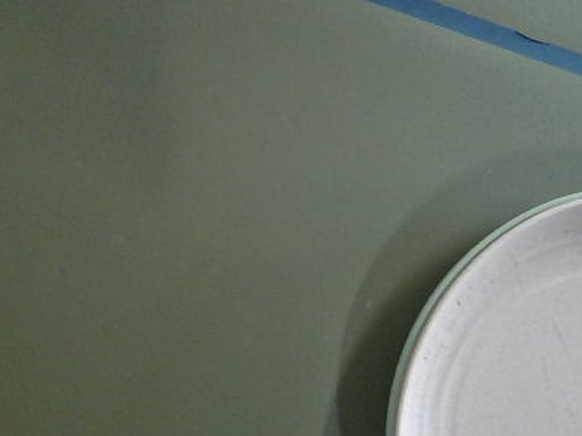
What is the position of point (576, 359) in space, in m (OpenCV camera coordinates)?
(0.138, 0.068, 0.329)

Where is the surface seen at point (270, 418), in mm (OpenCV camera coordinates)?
(-9, 92, 313)

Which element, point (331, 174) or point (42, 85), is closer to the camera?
point (42, 85)

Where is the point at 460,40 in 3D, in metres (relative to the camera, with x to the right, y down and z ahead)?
(0.080, -0.083, 0.327)

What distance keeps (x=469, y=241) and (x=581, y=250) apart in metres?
0.051

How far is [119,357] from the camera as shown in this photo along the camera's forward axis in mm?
300

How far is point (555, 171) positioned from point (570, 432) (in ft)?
0.416

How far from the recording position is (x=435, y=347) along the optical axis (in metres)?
0.306

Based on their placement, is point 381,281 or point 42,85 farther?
point 381,281

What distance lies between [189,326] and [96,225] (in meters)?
0.060

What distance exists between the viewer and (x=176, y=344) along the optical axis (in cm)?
30.4

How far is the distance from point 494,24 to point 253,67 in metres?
0.118

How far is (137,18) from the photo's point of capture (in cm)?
29.7

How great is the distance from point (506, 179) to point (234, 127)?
13.3cm

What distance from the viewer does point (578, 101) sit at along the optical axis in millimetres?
340

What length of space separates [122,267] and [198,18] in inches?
4.41

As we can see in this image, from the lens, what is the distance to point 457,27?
32.7cm

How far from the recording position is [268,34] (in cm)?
30.8

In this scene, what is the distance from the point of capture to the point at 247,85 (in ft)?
1.008

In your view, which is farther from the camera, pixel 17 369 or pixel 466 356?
pixel 466 356

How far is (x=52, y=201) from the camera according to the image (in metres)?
0.293
